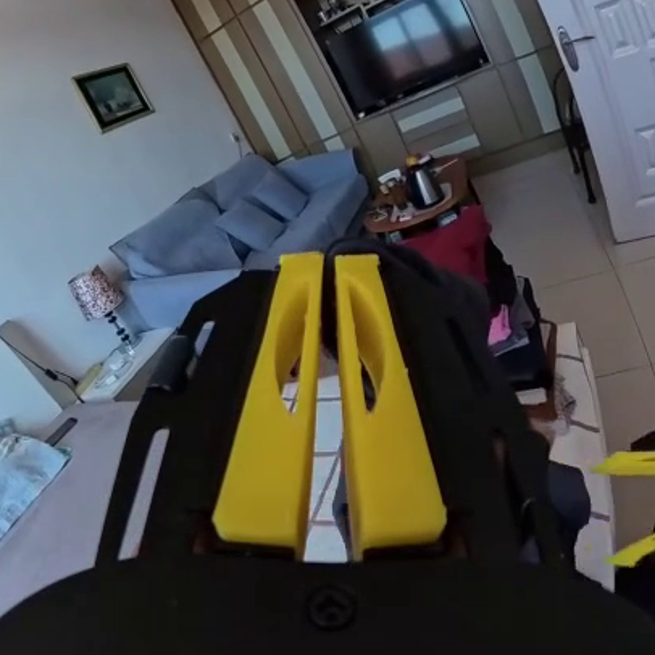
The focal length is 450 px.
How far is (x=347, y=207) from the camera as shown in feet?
10.71

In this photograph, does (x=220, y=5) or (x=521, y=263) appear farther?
(x=220, y=5)

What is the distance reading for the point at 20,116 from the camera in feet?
6.90

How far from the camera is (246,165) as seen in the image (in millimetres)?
3546

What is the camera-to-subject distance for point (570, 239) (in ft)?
7.50

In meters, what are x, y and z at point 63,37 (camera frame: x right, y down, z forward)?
(-1.824, -1.920, 2.360)

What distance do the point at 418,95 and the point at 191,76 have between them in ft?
6.47

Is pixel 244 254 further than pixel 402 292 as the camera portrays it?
Yes

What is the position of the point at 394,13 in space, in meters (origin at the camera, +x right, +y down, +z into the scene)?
(0.562, -2.493, 3.060)

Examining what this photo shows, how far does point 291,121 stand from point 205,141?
2.665 ft

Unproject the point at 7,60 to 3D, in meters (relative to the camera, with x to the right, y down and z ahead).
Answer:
(-1.969, -1.554, 2.016)

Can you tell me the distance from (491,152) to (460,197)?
1.51 meters

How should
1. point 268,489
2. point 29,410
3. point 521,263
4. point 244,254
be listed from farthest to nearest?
1. point 244,254
2. point 521,263
3. point 29,410
4. point 268,489

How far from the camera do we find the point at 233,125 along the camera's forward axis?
3.81 metres

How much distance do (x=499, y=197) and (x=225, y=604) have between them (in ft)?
11.43

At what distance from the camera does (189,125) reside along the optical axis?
333.7cm

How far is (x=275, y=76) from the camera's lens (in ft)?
11.68

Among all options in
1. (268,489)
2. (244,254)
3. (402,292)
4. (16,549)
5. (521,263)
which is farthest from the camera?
(244,254)

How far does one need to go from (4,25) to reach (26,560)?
294.4 cm

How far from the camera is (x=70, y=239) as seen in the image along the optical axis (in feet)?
7.70

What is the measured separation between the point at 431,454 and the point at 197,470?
0.127ft

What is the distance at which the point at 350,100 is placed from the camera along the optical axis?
141.05 inches
